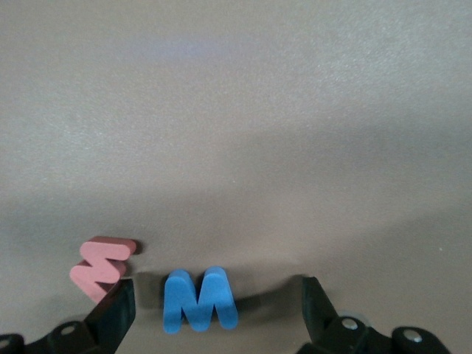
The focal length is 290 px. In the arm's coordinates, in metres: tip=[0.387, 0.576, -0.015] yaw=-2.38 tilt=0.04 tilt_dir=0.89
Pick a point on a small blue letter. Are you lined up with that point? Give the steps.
Small blue letter: at (179, 287)
Spot straight below the gripper: (218, 282)
Error right in the picture ~ -0.018 m
Error up in the picture ~ 0.006 m
Picture right, in the arm's axes = (cos(yaw), sin(yaw)) = (cos(-2.38), sin(-2.38)) = (-0.724, -0.690)
Picture up, in the arm's axes = (-sin(yaw), cos(yaw)) = (0.690, -0.724)
Move = error right * picture right + error up * picture up = -0.018 * (-0.724, -0.690) + 0.006 * (0.690, -0.724) = (0.017, 0.008) m
Target = tip + move = (0.387, 0.576) + (0.017, 0.008) = (0.404, 0.584) m
Length of the move = sqrt(0.017**2 + 0.008**2) = 0.019 m
Lined up (within 0.02 m)? 0.019 < 0.02, so yes
